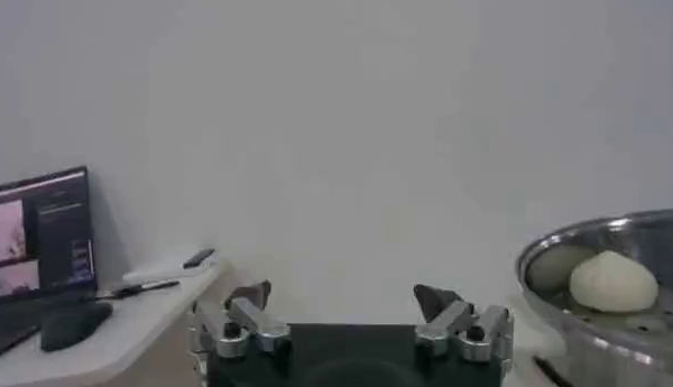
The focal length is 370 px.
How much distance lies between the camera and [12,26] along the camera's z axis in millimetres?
738

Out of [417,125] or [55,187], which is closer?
[417,125]

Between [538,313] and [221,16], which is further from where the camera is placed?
[221,16]

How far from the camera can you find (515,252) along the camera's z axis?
668mm

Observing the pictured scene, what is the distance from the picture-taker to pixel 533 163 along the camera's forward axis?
2.099 ft

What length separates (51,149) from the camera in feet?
2.50

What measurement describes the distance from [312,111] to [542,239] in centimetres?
43.0

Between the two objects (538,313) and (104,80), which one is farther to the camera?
(104,80)

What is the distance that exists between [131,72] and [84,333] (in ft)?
1.60

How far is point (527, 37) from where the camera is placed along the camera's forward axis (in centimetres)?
60.8

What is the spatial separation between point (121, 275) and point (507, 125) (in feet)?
2.68

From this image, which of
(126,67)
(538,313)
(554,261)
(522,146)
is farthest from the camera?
(126,67)

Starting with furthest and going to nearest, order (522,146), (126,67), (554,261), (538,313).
1. (126,67)
2. (522,146)
3. (554,261)
4. (538,313)

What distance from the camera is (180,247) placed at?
75.4 centimetres

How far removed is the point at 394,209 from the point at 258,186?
0.26 meters

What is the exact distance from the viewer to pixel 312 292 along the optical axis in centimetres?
73.0

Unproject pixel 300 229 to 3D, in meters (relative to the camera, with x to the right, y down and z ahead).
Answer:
(-0.072, 0.070, 0.718)

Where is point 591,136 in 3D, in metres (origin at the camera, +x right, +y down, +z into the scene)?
(0.420, -0.094, 0.618)

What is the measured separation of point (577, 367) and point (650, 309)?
0.17m

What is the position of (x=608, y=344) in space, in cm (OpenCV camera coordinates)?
(18.5, 10.3, 25.2)

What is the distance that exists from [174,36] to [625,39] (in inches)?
30.10

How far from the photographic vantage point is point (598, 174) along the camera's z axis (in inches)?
24.67

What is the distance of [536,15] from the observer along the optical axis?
60.0cm
